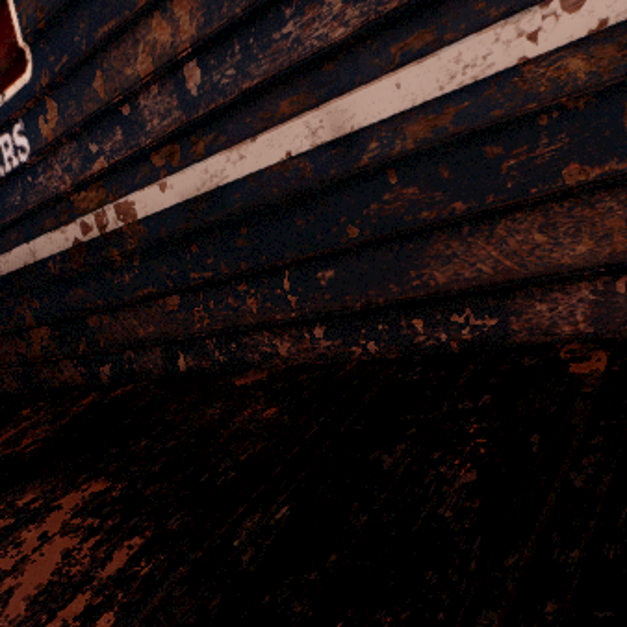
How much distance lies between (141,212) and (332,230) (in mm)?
996

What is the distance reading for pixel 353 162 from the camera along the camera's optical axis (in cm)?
195

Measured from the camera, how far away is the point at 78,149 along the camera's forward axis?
2.82m

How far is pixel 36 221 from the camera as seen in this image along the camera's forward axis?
3.21 metres

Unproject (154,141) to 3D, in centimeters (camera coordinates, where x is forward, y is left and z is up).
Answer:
(248, 64, 66)

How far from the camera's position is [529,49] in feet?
5.18

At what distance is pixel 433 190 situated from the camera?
1.82 metres

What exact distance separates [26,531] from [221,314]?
1112mm

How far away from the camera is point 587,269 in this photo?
1.60 metres

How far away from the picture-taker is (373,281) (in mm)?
2010

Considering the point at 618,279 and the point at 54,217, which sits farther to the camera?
the point at 54,217

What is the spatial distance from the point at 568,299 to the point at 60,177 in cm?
239

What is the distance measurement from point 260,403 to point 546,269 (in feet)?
3.36

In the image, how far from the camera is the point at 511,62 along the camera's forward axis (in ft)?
5.29

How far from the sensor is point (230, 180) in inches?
89.4

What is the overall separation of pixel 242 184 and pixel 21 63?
1447mm

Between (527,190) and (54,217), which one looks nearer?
(527,190)

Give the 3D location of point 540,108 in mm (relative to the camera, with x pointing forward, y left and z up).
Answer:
(1598, -561, 492)

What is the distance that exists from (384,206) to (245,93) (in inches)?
25.6

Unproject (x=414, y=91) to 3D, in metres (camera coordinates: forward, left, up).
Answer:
(1.78, -0.28, 0.60)
